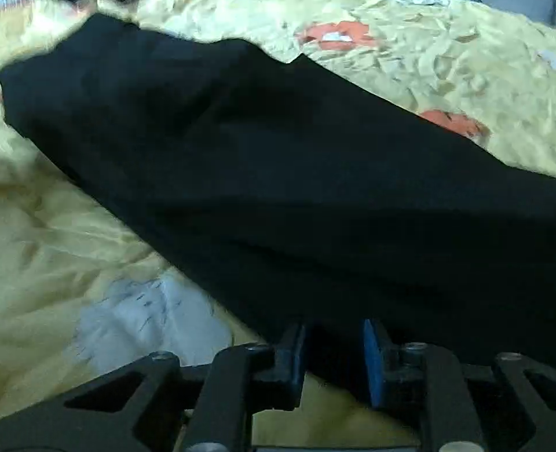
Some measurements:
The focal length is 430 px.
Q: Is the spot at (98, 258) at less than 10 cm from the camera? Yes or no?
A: No
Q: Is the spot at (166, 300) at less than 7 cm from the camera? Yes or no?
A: No
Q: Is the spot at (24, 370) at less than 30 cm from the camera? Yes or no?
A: Yes
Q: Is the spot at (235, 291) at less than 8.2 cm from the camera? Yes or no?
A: No
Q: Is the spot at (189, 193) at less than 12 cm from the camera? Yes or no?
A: No
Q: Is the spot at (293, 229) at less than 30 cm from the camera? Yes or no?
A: Yes
